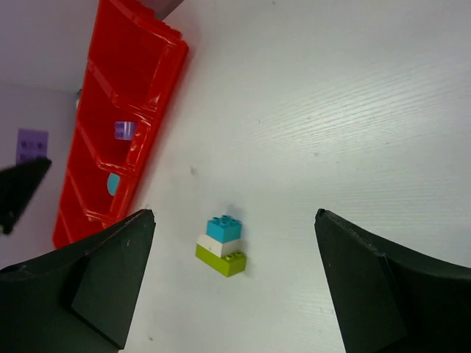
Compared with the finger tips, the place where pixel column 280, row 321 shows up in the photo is lower.
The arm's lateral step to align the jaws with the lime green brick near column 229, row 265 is 0.004 m left.
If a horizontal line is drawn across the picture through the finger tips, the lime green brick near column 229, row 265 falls below it.
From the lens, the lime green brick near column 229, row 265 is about 0.345 m away.
